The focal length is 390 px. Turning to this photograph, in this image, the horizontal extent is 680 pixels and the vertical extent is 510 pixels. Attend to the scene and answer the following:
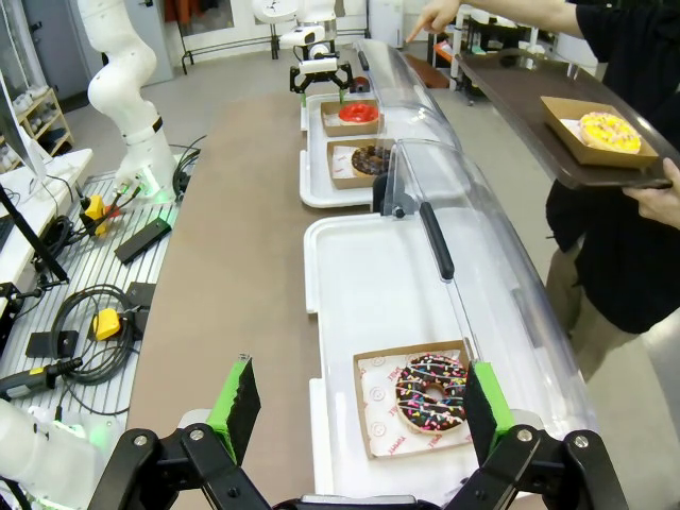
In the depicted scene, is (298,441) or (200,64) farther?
(200,64)

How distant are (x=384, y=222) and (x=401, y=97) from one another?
213 mm

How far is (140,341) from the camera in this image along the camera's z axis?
2.235 ft

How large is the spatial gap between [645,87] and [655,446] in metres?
1.372

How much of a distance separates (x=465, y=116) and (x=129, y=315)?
8.861 feet

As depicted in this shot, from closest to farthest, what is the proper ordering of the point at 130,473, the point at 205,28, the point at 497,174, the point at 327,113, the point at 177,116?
the point at 130,473 < the point at 327,113 < the point at 497,174 < the point at 177,116 < the point at 205,28

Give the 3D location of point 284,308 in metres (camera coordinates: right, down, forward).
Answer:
(-0.088, 0.065, 0.546)

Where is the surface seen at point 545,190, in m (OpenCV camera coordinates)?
(1.199, -0.434, 2.073)

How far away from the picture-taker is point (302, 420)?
438mm

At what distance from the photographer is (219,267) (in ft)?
1.979

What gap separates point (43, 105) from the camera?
2.460 metres

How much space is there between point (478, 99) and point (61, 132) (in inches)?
147.13

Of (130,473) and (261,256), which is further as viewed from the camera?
(261,256)

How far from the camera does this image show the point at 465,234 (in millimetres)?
409

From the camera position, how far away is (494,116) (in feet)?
8.882

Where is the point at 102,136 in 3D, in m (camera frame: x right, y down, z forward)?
(-2.195, -1.144, 2.873)

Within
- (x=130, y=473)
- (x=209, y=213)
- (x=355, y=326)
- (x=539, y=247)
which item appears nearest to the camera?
(x=130, y=473)

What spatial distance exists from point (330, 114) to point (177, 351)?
2.172 feet

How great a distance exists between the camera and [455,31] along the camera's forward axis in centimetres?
269.7

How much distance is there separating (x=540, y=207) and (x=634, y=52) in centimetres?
167.3

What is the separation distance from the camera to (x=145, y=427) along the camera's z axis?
0.424 metres

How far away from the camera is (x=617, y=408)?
115.5 cm

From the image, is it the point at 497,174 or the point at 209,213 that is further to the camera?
the point at 497,174
